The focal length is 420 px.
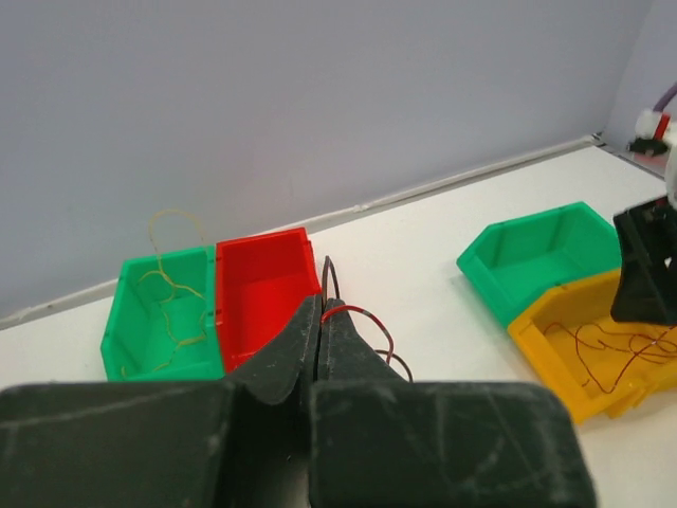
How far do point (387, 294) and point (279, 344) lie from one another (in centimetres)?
46.7

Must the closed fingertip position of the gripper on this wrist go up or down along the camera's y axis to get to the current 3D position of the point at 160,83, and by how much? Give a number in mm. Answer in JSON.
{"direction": "up", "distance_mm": 229}

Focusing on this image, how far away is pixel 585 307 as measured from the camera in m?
0.474

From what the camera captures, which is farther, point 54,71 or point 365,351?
point 54,71

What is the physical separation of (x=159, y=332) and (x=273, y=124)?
0.321 m

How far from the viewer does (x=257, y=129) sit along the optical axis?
0.575 meters

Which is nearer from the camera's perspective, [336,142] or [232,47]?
[232,47]

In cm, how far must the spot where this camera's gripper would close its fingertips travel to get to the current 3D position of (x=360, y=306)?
40.2

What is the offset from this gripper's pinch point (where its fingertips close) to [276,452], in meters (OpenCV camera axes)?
(-0.003, 0.009, -0.095)

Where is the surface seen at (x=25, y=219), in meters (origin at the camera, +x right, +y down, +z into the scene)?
(-0.411, -0.053, 0.533)

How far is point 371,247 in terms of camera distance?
63.4 cm

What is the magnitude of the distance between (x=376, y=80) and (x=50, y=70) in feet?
1.314

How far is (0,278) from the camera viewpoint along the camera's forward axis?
0.569m

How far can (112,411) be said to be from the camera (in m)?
0.033

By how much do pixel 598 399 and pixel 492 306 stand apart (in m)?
0.148

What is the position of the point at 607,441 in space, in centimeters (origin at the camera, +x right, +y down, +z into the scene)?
(25.8, 17.6, 39.7)

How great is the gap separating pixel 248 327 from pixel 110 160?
10.95 inches

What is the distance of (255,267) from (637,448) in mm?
468

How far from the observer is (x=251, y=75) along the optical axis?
20.80 inches

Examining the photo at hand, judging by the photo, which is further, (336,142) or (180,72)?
(336,142)

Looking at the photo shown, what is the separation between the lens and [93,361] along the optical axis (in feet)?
1.687

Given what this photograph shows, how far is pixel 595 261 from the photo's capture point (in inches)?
20.78

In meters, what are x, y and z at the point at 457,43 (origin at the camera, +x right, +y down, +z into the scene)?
(0.172, -0.320, 0.608)

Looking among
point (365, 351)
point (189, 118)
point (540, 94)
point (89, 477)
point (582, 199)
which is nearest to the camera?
point (89, 477)

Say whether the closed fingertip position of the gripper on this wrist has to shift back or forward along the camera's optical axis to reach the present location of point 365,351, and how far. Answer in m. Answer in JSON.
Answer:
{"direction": "back", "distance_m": 0.056}

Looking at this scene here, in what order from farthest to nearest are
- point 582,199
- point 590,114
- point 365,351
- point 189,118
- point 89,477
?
point 590,114 > point 582,199 > point 189,118 > point 365,351 > point 89,477

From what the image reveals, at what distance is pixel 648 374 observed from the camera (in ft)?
1.199
